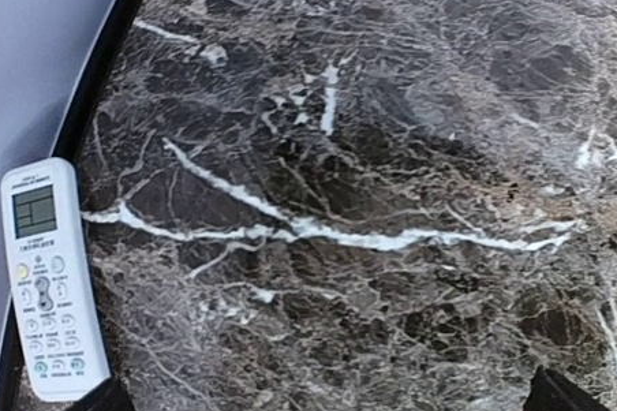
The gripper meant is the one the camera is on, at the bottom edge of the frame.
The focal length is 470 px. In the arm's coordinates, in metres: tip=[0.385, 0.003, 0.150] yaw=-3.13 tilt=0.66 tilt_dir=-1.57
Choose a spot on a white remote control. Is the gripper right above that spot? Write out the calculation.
White remote control: pixel (49, 273)
Going straight down, the gripper lands at: (329, 330)
Offset right in the image ≈ -0.147 m
Offset up in the image ≈ 0.024 m
Image right, in the arm's axes = (cos(yaw), sin(yaw)) = (cos(-3.13), sin(-3.13)) = (-1.000, -0.012)
Image up, in the arm's axes = (-sin(yaw), cos(yaw)) = (0.012, -1.000)
Move = offset right × image right + offset up × image up = -0.147 × (-1.000, -0.012) + 0.024 × (0.012, -1.000) = (0.147, -0.022) m
New position = tip + move = (0.385, 0.003) + (0.147, -0.022) = (0.532, -0.019) m
Length of the move = √(0.147² + (-0.022)²) = 0.149 m
Lined up (within 0.02 m)? 0.149 ≥ 0.02, so no
